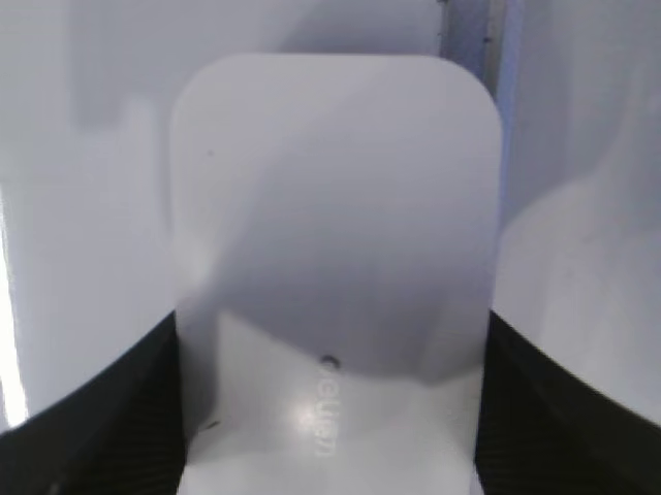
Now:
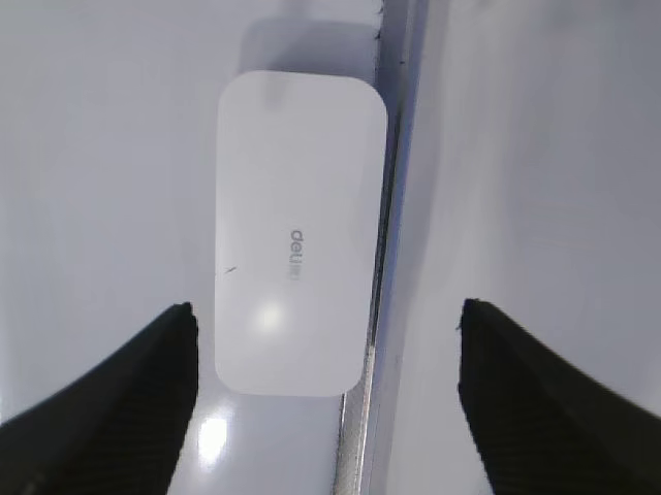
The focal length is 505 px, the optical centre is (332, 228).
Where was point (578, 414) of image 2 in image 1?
on the gripper
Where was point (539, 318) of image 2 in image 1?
out of view
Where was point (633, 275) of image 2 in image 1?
out of view
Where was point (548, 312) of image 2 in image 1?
out of view
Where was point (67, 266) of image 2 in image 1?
out of view
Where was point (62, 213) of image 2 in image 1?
out of view
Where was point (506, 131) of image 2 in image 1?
out of view
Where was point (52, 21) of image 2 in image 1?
out of view
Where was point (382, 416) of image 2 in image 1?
out of view
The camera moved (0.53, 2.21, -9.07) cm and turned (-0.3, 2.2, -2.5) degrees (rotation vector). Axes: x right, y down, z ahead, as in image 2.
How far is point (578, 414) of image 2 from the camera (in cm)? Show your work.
Match in image 1: it moves with the camera, so can't triangulate
Depth by eye ≈ 7.4 cm
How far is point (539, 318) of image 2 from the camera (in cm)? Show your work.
Match in image 1: out of view, so can't triangulate
Depth by eye ≈ 24.8 cm
